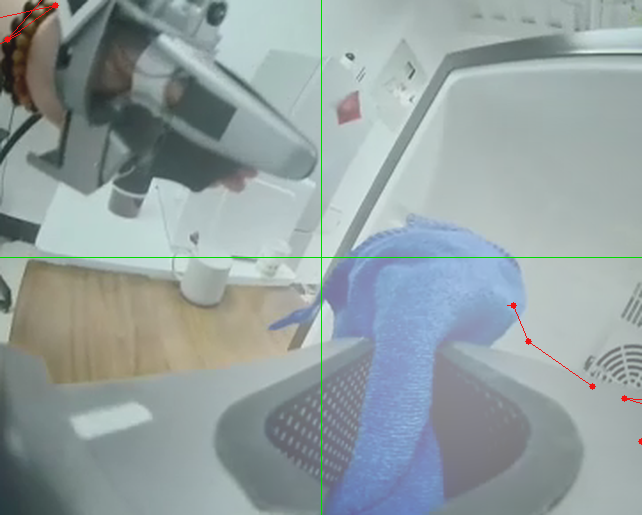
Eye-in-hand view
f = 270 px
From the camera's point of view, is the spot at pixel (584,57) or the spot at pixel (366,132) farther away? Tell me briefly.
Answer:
the spot at pixel (366,132)
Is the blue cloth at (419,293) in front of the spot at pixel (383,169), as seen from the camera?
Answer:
Yes
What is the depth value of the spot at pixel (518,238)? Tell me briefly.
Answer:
9.5 inches or so.
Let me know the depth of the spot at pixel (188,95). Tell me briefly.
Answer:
It's about 4.3 inches away.
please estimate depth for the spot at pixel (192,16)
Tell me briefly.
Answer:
The depth is 4.9 inches.
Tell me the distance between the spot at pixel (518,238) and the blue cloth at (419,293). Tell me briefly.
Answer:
~9.0 inches
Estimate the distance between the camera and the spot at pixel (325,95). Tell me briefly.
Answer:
45.0 inches or so.
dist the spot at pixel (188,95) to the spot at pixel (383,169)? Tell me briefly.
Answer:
5.6 inches or so.
